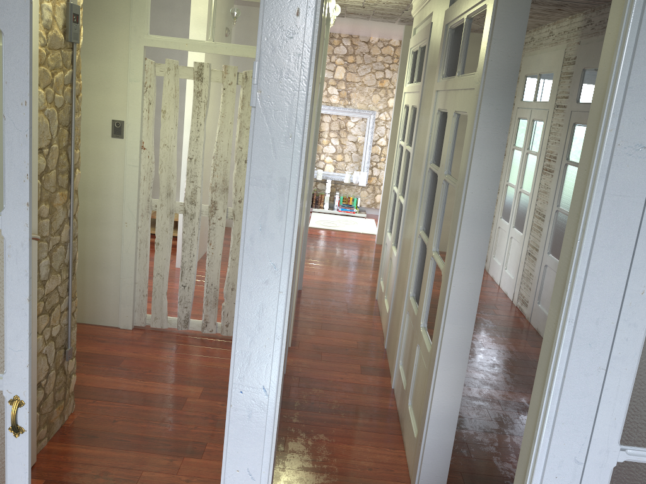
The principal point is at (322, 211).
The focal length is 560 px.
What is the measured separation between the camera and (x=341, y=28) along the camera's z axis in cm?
853

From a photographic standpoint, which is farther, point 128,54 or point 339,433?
point 128,54

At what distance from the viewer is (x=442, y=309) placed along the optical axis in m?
2.67

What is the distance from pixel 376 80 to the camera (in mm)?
9439

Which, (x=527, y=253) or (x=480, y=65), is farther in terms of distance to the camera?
(x=527, y=253)

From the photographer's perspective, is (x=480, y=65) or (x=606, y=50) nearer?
(x=606, y=50)

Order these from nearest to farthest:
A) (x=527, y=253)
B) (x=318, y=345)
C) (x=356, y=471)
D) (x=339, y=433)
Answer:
(x=356, y=471), (x=339, y=433), (x=318, y=345), (x=527, y=253)

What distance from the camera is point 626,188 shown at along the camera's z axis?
4.19ft

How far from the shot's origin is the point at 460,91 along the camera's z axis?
288cm

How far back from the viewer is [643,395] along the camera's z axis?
1.41 metres

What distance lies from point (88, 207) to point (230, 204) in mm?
3640

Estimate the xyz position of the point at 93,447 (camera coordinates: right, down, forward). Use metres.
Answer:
(-1.23, 1.27, 3.00)

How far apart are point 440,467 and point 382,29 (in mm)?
6713

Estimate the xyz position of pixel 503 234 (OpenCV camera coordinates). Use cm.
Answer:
(217, 29, 673)

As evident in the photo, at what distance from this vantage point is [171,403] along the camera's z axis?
11.5 feet

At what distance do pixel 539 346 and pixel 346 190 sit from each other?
532 centimetres

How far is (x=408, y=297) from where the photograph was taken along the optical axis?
3765 millimetres

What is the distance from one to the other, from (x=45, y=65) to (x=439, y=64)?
7.36 feet

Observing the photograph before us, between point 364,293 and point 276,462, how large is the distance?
292 centimetres

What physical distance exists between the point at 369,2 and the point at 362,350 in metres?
3.66

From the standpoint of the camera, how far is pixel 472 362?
14.8ft

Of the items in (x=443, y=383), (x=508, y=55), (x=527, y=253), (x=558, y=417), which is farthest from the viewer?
(x=527, y=253)

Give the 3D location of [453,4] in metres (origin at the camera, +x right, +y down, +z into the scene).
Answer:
(0.77, -1.21, 3.27)
